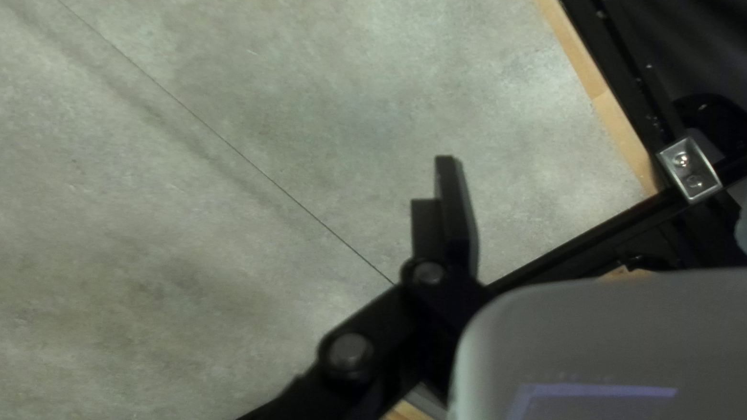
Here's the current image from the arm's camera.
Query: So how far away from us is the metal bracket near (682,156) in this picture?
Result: ~28cm
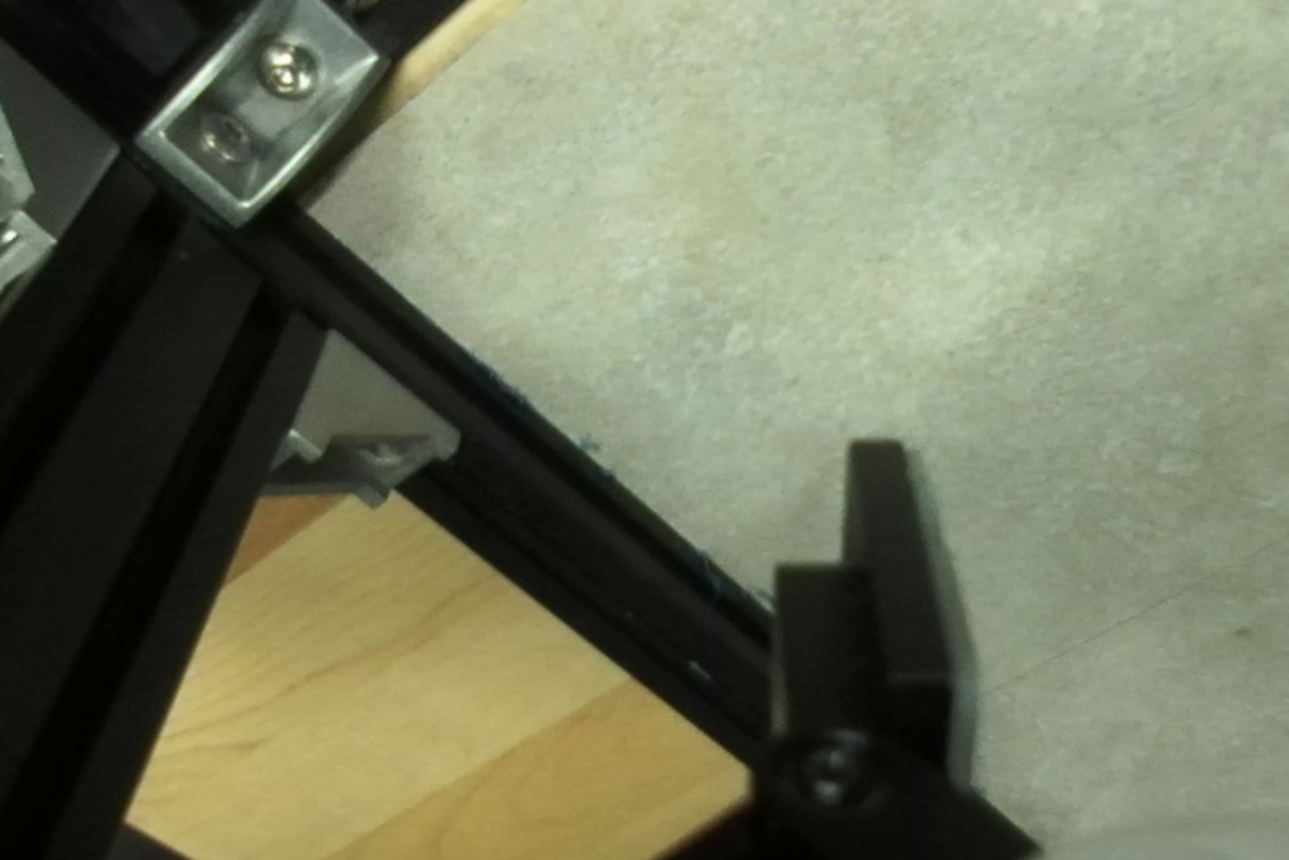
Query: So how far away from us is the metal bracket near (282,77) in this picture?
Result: ~23cm
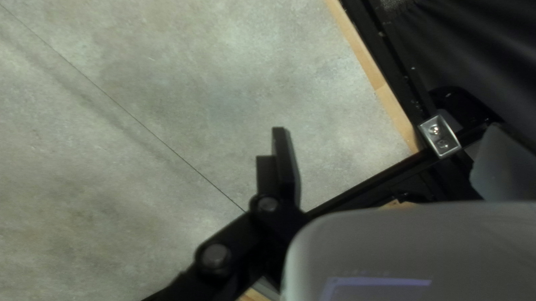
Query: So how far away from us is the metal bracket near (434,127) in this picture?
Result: ~28cm
